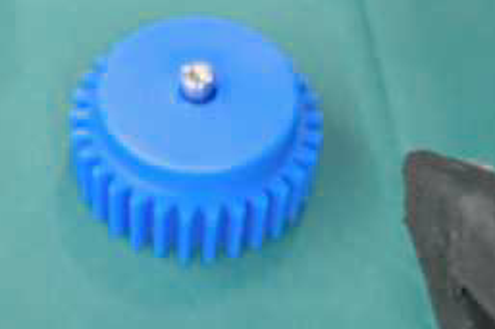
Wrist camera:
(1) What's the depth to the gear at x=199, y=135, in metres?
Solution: The gear at x=199, y=135 sits about 0.422m away.
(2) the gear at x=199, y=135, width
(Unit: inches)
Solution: That'd be about 3.5in.
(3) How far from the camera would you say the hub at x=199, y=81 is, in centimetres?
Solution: 43.0cm or so.
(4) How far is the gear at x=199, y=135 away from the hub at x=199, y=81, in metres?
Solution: About 0.020m apart.
